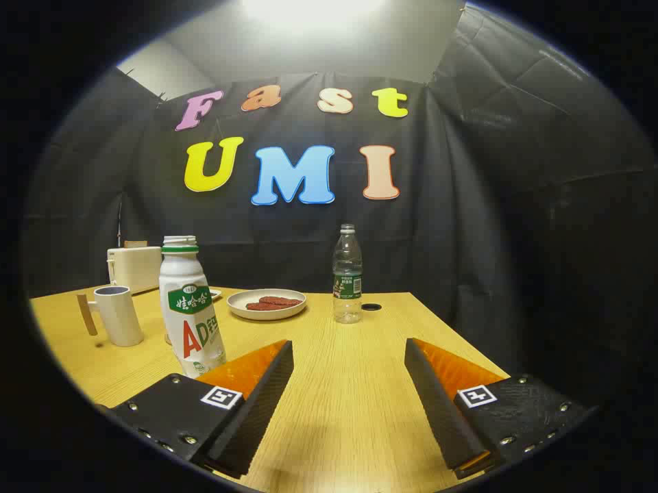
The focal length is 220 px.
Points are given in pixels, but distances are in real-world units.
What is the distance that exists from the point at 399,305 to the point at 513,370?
0.628 m

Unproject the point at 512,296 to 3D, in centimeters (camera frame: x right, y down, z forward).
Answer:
(63.8, 19.8, 57.6)

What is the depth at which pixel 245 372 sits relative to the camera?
98mm

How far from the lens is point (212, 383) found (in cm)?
8.0

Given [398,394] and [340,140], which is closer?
[398,394]

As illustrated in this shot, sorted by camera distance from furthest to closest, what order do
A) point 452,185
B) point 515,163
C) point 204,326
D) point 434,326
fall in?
point 452,185
point 515,163
point 434,326
point 204,326

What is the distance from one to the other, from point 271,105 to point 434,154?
78.8cm

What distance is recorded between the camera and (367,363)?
0.896ft

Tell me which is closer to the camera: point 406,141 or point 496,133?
point 496,133

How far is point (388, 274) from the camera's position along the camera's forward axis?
0.851m

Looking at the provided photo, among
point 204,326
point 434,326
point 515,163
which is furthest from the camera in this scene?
point 515,163

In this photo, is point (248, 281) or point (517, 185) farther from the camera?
point (248, 281)

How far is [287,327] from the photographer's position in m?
0.414

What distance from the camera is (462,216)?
2.475ft

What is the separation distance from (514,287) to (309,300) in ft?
2.283

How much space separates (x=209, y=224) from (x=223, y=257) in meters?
0.170

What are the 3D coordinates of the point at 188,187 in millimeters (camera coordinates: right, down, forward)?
(-643, -308, 848)

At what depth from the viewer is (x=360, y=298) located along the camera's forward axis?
44.6cm

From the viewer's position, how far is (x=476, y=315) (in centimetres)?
67.3

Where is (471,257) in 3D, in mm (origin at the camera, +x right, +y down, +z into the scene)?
(523, 44, 712)

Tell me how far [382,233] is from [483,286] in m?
0.455

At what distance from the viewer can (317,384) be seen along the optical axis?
0.226 meters
